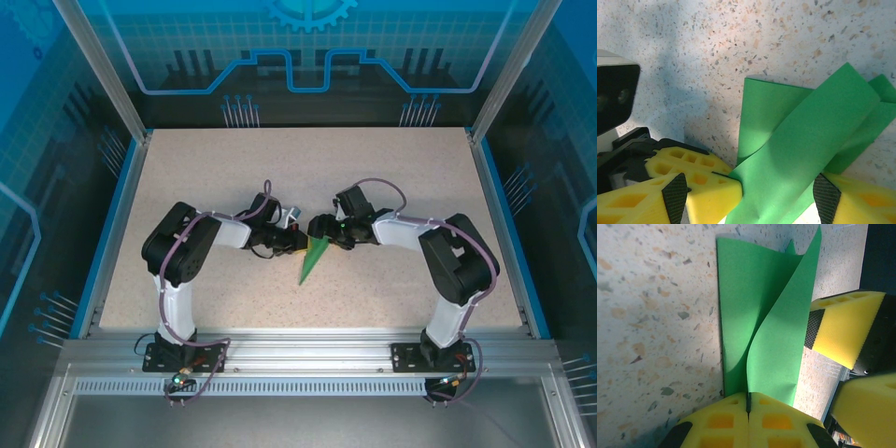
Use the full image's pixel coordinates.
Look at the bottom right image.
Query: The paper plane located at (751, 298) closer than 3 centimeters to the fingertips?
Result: No.
